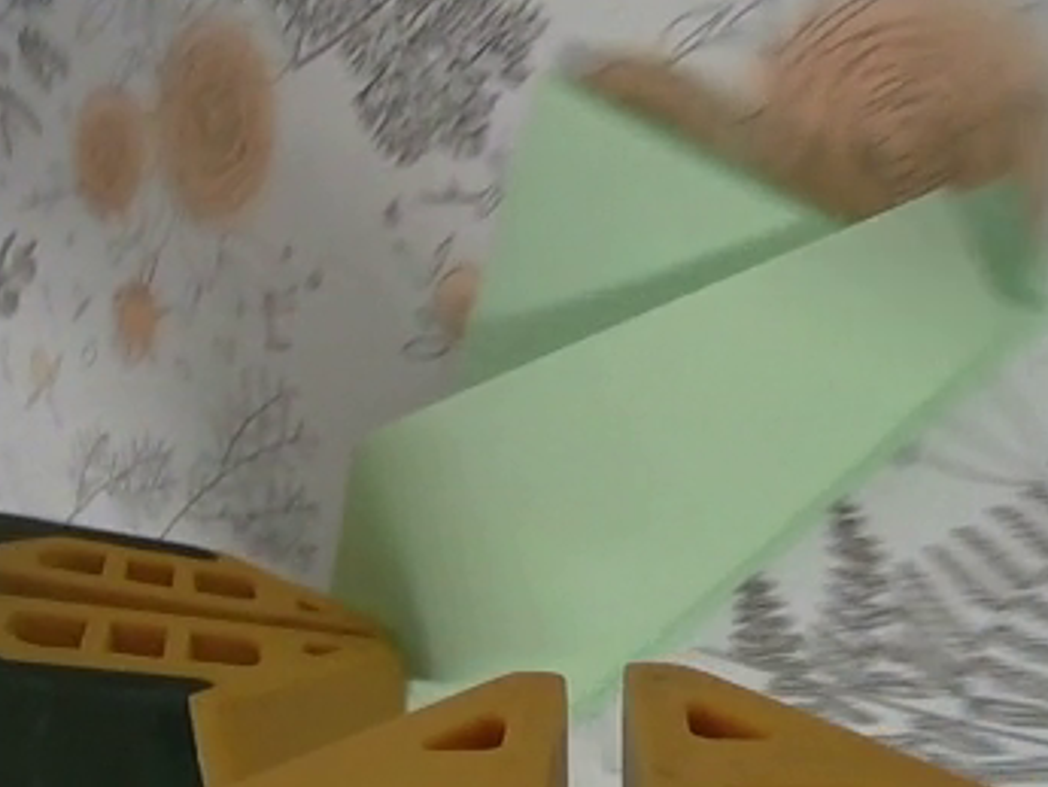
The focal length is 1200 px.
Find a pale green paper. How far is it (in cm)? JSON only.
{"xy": [557, 515], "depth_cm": 17.9}
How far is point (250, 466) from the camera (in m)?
0.24
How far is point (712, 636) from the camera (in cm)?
17.3
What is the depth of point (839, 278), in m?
0.15
